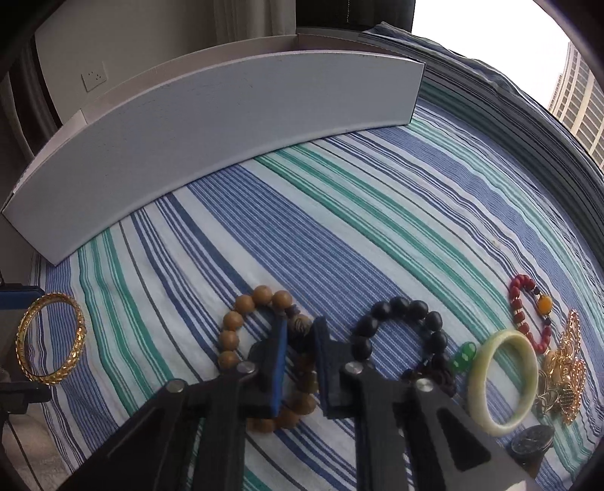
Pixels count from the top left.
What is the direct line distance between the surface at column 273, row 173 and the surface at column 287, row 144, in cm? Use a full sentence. Taking depth into account, the surface at column 273, row 173 and the surface at column 287, row 144 are 4.7 centimetres apart.
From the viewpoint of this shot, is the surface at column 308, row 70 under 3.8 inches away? nope
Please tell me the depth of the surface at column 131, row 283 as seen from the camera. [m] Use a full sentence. The surface at column 131, row 283 is at a depth of 0.137 metres.
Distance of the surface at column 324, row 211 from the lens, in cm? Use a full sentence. The surface at column 324, row 211 is at a depth of 16.8 centimetres.
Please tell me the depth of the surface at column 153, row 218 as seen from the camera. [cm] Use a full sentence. The surface at column 153, row 218 lies at roughly 16.9 centimetres from the camera.
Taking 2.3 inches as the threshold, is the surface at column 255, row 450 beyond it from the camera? yep
